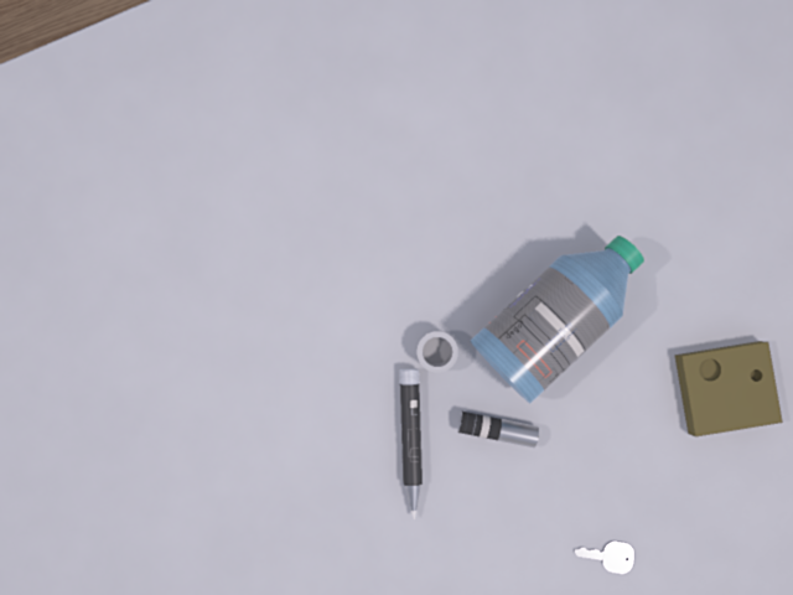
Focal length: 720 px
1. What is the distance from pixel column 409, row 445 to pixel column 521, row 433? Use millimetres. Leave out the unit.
92
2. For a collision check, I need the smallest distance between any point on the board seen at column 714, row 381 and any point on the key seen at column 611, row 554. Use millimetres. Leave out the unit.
106
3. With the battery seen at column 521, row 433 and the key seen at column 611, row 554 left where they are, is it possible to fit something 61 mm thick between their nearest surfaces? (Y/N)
Y
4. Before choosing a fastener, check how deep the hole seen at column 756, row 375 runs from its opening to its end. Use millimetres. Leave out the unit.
8
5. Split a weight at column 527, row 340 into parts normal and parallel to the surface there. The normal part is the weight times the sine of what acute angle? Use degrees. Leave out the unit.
76
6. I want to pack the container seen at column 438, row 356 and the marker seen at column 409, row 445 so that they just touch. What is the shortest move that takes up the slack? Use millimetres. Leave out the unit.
5
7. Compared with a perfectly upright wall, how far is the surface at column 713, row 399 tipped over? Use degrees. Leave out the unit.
90
